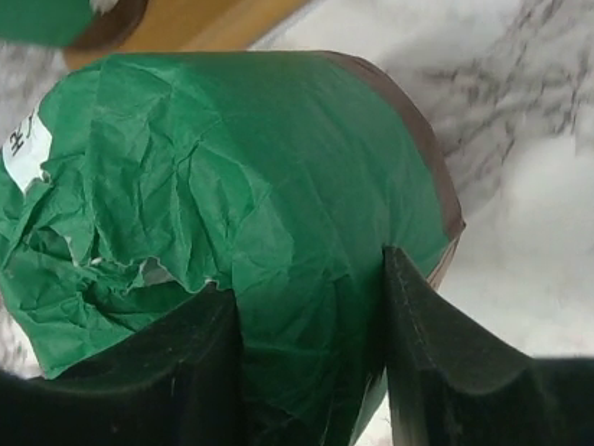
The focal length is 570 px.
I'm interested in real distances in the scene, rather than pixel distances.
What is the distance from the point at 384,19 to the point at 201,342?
0.734 feet

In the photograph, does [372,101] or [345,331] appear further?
[372,101]

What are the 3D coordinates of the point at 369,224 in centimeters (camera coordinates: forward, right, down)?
(13.4, 1.7, 0.0)

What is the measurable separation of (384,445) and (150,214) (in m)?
0.231

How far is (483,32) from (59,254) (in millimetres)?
199

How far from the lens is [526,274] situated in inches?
9.96

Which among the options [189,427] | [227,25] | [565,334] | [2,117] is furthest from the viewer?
[2,117]

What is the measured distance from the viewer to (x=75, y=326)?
0.471ft

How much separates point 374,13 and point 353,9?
12 mm

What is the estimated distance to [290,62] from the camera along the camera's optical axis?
15.7cm

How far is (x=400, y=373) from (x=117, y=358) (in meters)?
0.053

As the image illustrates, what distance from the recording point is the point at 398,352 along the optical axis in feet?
0.363

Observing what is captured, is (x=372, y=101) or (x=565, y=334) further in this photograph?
(x=565, y=334)

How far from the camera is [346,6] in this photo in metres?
0.280

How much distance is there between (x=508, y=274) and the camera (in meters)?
0.258

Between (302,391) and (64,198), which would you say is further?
(64,198)

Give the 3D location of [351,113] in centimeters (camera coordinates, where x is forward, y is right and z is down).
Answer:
(15.3, 1.5, -3.0)

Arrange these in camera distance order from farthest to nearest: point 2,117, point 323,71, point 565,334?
point 2,117, point 565,334, point 323,71

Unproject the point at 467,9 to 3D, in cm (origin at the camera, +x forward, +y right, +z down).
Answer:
(24.9, 7.8, -9.8)

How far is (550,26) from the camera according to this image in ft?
0.759

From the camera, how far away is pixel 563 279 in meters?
0.245

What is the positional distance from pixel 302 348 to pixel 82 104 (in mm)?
75

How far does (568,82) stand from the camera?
231 millimetres
